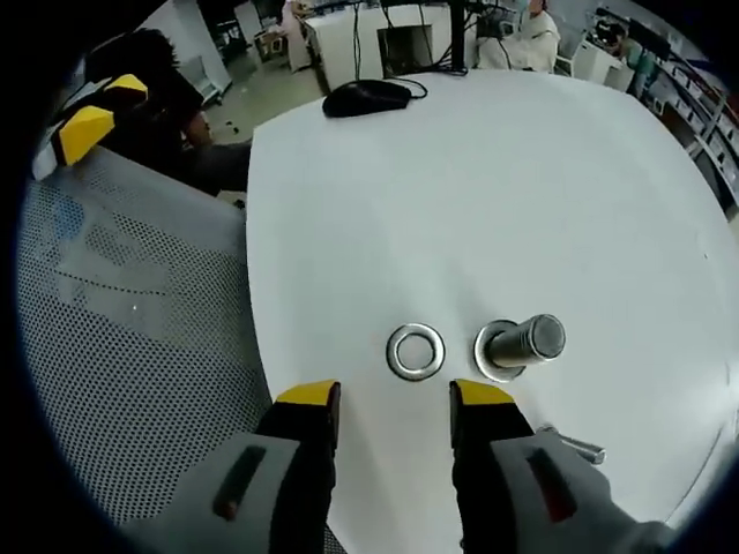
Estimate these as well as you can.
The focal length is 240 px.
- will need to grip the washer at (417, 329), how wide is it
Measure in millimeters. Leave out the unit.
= 36
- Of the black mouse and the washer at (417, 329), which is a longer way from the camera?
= black mouse
